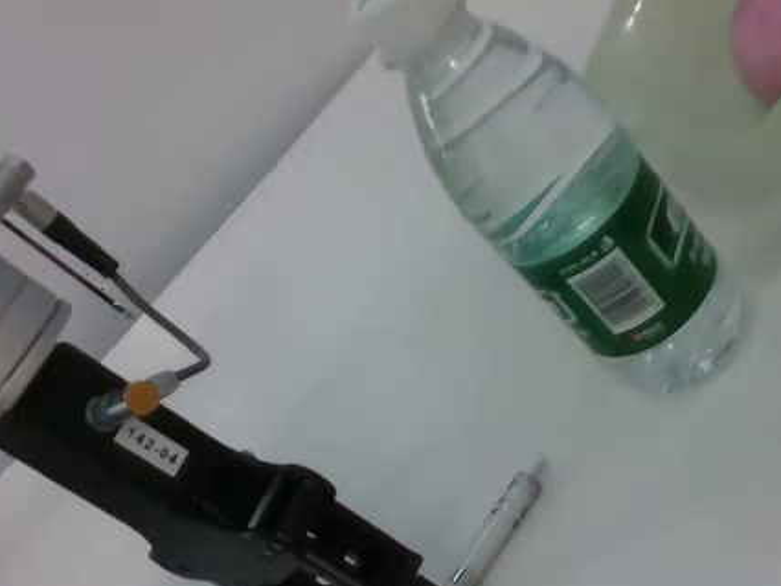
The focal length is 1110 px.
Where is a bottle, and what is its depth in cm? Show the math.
Location: (535, 162)
Edge pixels: (478, 230), (611, 116)
Size in the image = √((611 − 478)² + (230 − 116)²) = 175 px
True size ≈ 5.7 cm
Distance = focal length × true size ÷ size in the image = 1110 × 5.7 ÷ 175 = 36.2 cm
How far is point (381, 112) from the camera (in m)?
0.795
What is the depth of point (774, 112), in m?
0.378
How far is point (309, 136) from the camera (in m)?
0.855
